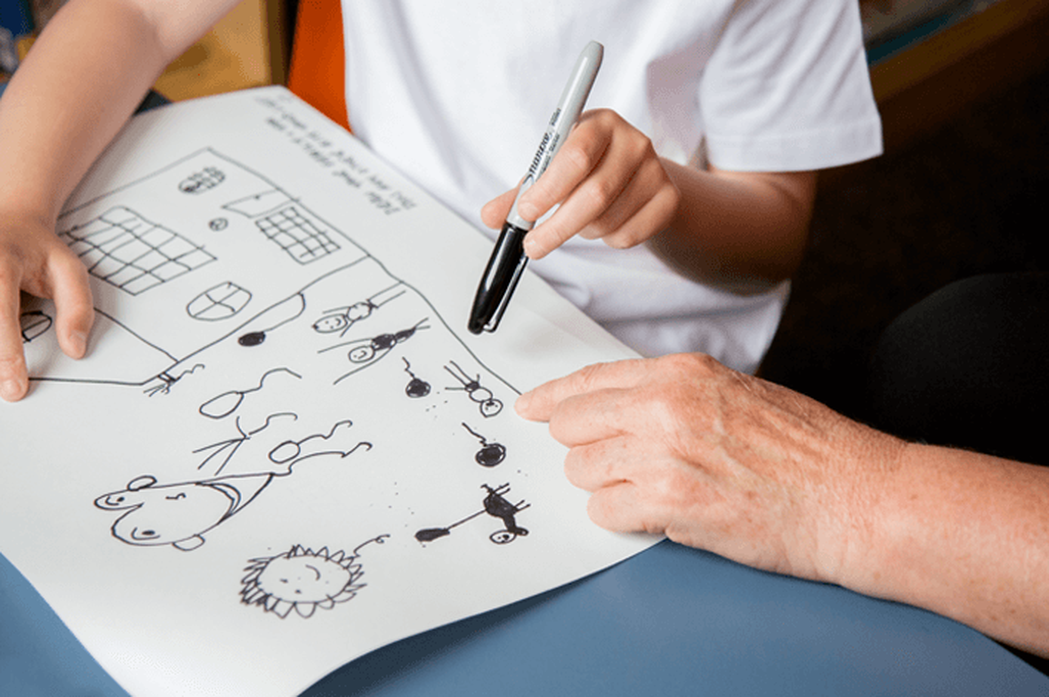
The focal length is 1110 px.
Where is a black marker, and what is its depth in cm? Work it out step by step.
Location: (517, 225)
Edge pixels: (475, 332), (594, 42)
Size in the image = √((594 − 475)² + (332 − 42)²) = 313 px
Real size ≈ 13.0 cm
Depth = focal length × real size ÷ size in the image = 1110 × 13.0 ÷ 313 = 46.1 cm
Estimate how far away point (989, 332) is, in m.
0.626
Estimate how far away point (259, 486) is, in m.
0.408
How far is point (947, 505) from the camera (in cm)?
39.3
